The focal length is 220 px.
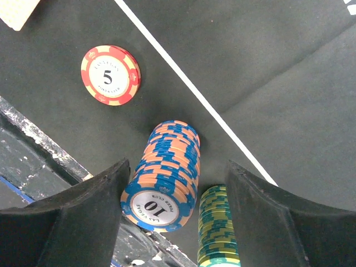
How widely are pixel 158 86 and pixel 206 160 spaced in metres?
0.072

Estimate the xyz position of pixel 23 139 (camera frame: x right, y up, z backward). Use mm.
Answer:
(-154, -4, -215)

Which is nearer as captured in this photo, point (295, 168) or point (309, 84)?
point (309, 84)

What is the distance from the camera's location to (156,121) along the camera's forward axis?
6.72 inches

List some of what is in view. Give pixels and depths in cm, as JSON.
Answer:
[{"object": "red chip", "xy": [110, 75], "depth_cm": 14.3}]

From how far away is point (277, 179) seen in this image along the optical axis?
17.9cm

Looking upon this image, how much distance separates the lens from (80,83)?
16.5 centimetres

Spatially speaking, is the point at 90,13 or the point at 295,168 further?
the point at 295,168

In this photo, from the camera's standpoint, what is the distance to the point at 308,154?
6.44 inches

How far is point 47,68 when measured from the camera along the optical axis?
16.3 cm

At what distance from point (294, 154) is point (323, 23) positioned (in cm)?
9.0

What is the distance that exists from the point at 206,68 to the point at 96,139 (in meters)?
0.111

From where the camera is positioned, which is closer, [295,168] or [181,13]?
[181,13]

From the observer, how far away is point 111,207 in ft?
0.357

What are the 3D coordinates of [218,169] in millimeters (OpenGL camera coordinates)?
(33, -28, -184)

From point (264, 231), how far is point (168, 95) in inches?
4.29

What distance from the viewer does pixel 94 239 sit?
0.287ft

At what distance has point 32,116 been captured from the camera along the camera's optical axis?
18.7 centimetres
